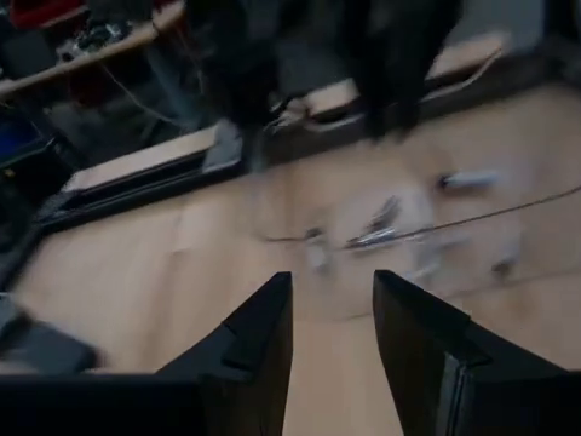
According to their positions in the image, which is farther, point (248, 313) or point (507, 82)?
point (507, 82)

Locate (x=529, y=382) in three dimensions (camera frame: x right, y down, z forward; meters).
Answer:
(0.027, 0.019, 0.044)

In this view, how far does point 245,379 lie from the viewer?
0.05 m

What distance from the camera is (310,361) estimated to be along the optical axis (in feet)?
0.95

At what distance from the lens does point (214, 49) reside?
408 mm

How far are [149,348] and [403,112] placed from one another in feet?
0.96

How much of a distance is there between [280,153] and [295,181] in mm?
59

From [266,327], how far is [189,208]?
1.482ft

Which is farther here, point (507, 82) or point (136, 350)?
point (507, 82)

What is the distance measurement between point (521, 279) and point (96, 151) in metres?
3.38

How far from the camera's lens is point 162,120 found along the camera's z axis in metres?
3.07

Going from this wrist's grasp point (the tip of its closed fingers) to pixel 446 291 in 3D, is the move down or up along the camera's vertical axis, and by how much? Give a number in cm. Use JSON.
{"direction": "down", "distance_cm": 3.5}

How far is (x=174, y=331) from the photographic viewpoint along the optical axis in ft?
1.17

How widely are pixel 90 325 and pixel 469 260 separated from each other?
370 mm

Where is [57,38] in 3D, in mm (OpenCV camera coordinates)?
(-1446, -1116, 2419)

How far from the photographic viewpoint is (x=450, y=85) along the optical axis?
1.556 ft

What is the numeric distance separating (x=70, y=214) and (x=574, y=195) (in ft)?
2.00

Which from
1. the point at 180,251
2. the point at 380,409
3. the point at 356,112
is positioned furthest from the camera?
the point at 356,112

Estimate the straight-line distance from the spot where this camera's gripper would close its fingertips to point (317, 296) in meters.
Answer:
0.23

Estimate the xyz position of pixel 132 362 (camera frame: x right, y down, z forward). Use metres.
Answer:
(-0.141, 0.129, 0.348)

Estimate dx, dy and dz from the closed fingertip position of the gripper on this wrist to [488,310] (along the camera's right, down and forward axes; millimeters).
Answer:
(128, 45, 163)

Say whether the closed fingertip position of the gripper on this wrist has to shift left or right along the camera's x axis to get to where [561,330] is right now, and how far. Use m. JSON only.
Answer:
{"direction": "right", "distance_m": 0.162}

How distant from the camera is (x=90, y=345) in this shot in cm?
35.5

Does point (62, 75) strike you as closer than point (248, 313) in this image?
No

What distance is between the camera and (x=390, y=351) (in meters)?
0.09

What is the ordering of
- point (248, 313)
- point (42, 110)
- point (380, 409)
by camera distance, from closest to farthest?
point (248, 313)
point (380, 409)
point (42, 110)

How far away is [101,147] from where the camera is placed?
3196 millimetres
